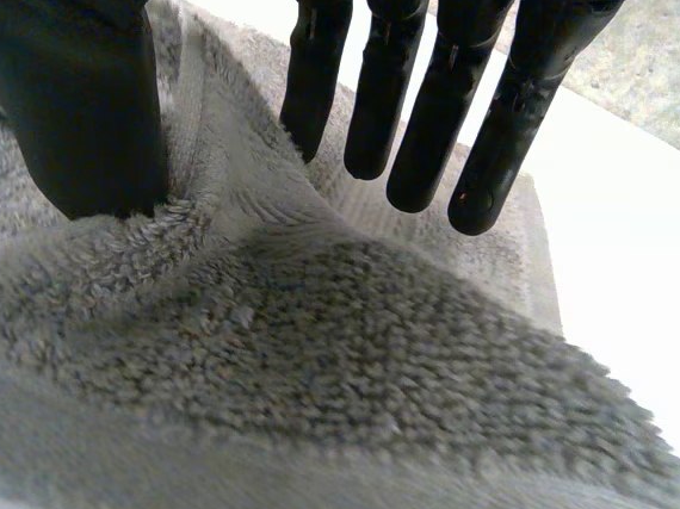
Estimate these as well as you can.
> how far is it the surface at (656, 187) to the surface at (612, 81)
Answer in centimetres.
Estimated: 24.0 centimetres.
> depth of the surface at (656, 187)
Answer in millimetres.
I'd say 401 millimetres.
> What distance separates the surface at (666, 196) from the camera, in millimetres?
394 millimetres or so.
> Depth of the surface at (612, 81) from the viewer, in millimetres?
Close to 573 millimetres.
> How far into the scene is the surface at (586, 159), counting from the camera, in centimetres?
The depth is 37.3 centimetres.
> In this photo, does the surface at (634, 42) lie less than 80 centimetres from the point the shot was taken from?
Yep
